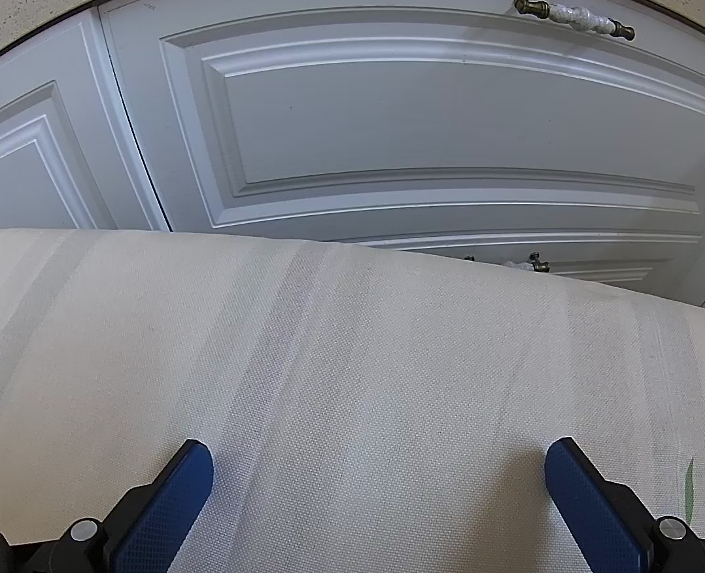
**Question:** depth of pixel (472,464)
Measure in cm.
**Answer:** 10.3 centimetres.

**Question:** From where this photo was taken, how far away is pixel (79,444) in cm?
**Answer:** 11.0 centimetres.

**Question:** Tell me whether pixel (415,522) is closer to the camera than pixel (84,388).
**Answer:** Yep.

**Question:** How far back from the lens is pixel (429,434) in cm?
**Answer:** 11.0 centimetres.

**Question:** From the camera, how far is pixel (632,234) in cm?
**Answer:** 46.4 centimetres.

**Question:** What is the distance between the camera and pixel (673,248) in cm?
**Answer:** 48.8 centimetres.

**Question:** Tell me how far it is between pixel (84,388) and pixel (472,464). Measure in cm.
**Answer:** 13.9 centimetres.

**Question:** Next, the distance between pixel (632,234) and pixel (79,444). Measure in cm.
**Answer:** 61.5 centimetres.

